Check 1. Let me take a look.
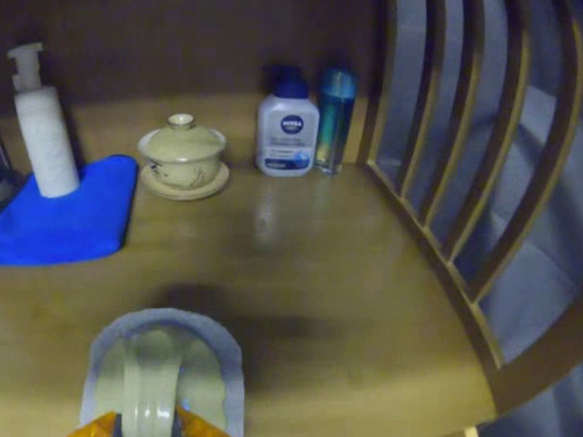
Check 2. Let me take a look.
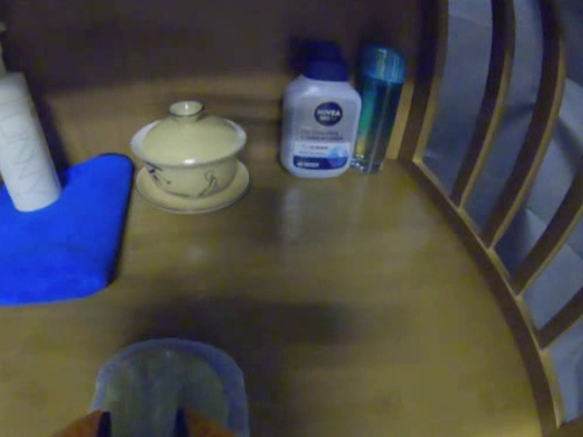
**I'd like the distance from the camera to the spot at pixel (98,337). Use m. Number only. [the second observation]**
0.178

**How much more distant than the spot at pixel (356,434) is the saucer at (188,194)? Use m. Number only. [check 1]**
0.153

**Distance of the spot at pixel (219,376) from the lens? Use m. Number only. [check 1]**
0.143

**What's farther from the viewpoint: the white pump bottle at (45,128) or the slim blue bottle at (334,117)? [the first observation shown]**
slim blue bottle

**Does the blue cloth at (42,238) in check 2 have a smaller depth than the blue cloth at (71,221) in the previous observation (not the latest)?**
Yes

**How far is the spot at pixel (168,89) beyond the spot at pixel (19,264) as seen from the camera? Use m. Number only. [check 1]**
0.093

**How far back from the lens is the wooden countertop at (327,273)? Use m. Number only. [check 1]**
0.301

